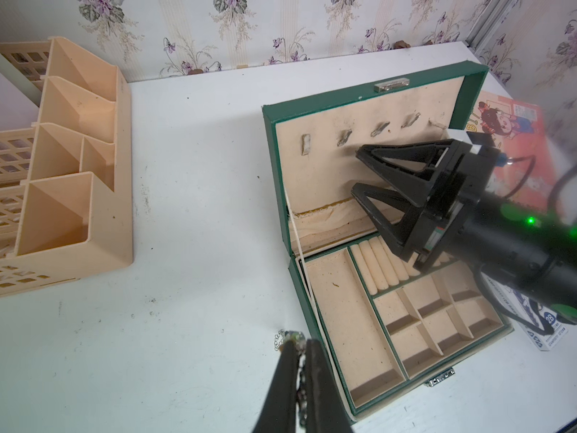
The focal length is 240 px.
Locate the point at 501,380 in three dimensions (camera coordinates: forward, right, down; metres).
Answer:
(0.311, 0.287, 0.207)

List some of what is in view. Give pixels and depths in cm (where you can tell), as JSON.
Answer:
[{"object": "open lid", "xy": [317, 180], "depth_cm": 25.8}, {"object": "jewelry chain", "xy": [300, 369]}]

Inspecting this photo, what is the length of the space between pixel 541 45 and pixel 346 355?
0.80 metres

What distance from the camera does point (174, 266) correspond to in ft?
1.14

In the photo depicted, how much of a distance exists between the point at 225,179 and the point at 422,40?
0.64 meters

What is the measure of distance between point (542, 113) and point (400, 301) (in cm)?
66.1

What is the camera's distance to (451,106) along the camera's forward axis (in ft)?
0.85

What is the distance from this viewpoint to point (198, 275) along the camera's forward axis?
0.34m

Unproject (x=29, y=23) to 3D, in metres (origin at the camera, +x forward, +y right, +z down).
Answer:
(0.398, -0.399, -0.280)

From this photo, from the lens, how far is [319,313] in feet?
0.90

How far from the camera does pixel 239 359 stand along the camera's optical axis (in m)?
0.31

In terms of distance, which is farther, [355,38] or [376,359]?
[355,38]

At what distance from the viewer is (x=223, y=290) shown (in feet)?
1.11

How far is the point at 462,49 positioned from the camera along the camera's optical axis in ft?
2.00

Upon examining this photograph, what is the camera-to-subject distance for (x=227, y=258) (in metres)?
0.36

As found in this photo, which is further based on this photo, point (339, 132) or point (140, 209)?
point (140, 209)

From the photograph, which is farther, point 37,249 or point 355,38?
point 355,38

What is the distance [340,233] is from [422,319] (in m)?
0.14
